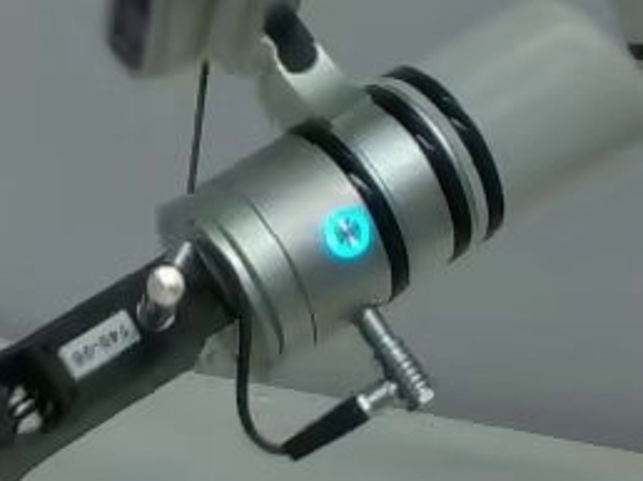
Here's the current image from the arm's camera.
Which object, the spot at (31, 252) or the spot at (404, 479), has more distance to the camera? The spot at (31, 252).
Which object, the spot at (143, 300) or the spot at (320, 18), has more distance to the camera? The spot at (320, 18).
Which object, the spot at (529, 285) or the spot at (509, 133), has more distance to the camera? The spot at (529, 285).
